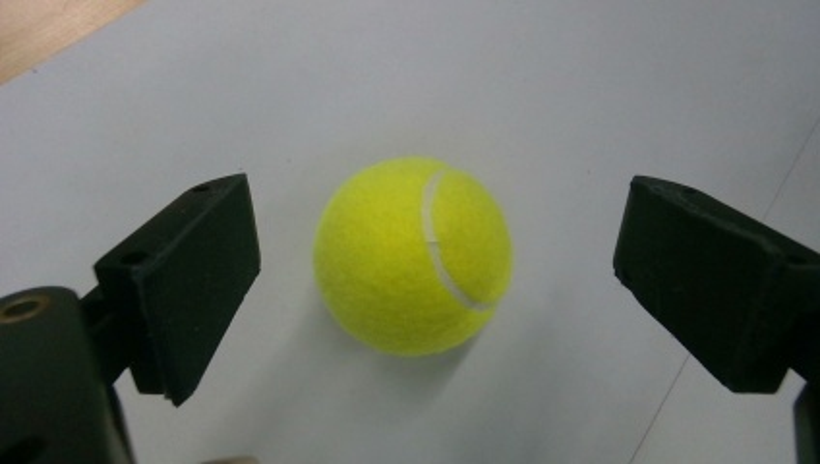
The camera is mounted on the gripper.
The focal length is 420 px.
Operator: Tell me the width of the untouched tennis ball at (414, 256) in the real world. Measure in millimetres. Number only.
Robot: 58
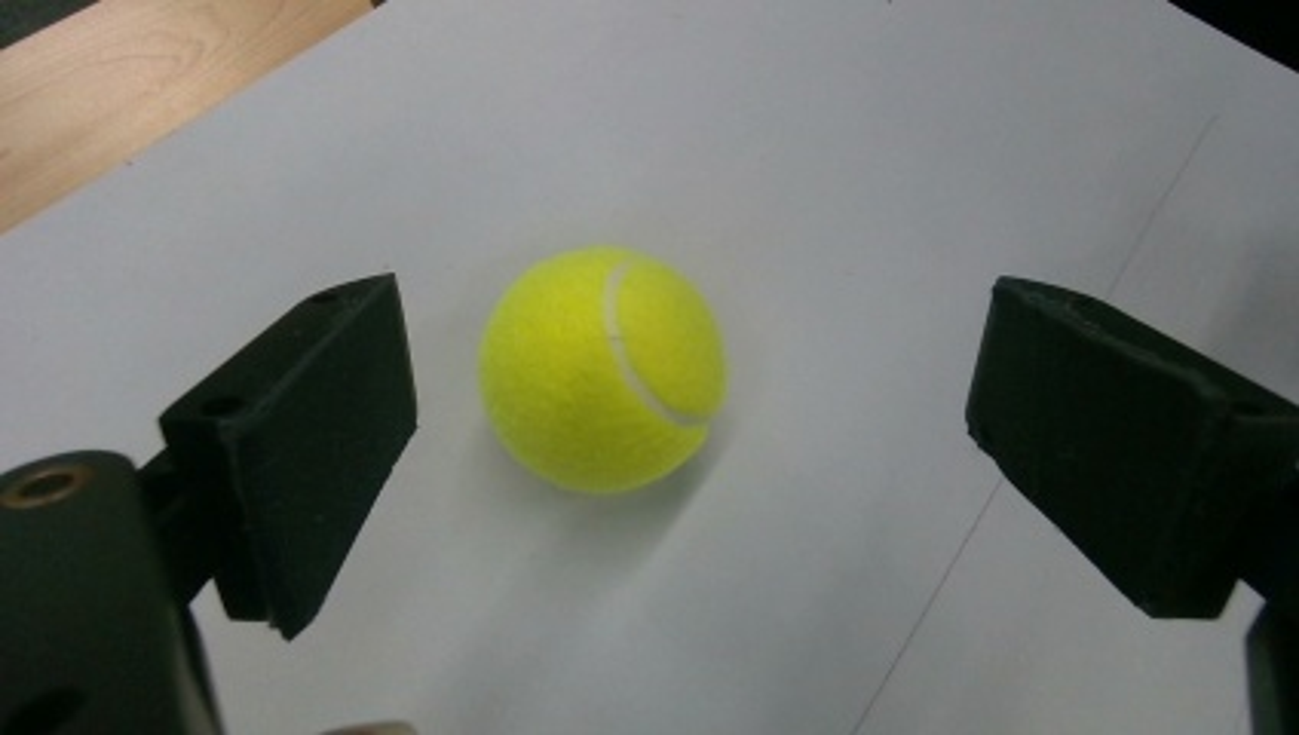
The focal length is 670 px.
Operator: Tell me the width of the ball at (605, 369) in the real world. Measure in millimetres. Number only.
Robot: 61
